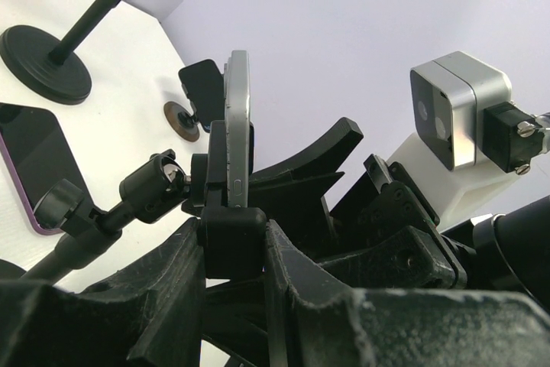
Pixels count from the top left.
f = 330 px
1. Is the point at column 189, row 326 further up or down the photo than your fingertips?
down
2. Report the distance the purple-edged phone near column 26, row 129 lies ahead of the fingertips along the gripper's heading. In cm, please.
17.9 centimetres
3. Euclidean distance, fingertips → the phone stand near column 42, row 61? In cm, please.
39.5 centimetres
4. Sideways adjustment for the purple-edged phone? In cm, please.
22.7 centimetres left
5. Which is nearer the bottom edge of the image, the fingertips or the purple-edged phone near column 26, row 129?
the fingertips
